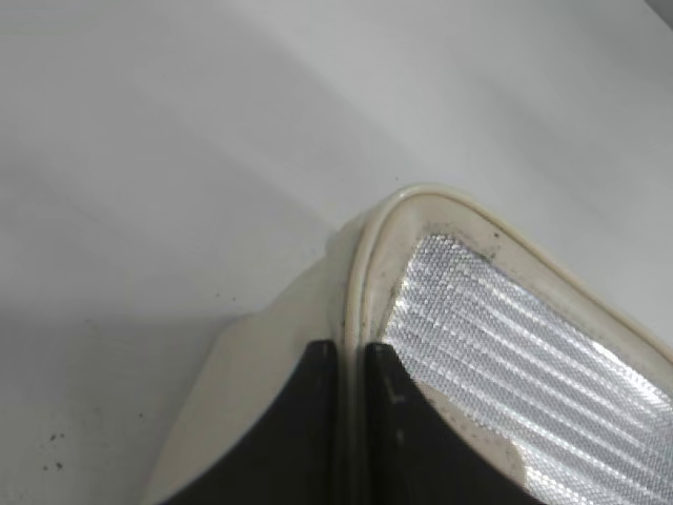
camera to pixel <408, 34> distance pls
(1) 14 inches (2) 10 inches (3) 20 inches
Answer: 2
Is pixel <58, 236> located more distant from the camera compared to pixel <596, 67>?
(1) Yes (2) No
Answer: 2
whether pixel <387, 133> is farther from the viewer than pixel <179, 271>
(1) Yes (2) No
Answer: 1
